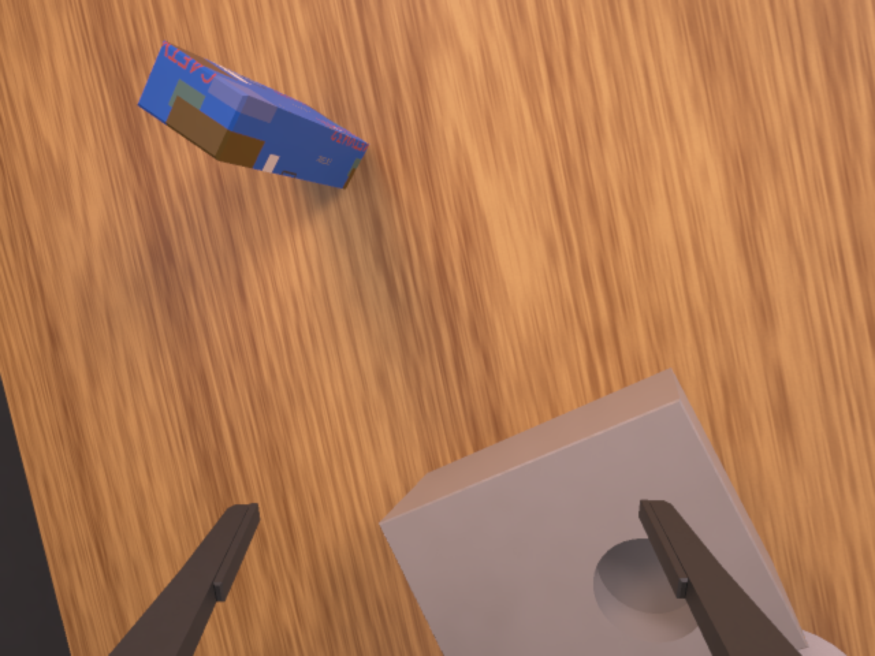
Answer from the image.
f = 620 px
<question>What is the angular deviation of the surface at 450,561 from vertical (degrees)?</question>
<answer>90 degrees</answer>
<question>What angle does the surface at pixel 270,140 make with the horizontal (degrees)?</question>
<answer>90 degrees</answer>
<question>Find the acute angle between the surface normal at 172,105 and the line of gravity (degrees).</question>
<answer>0 degrees</answer>
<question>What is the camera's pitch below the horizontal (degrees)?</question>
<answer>71 degrees</answer>
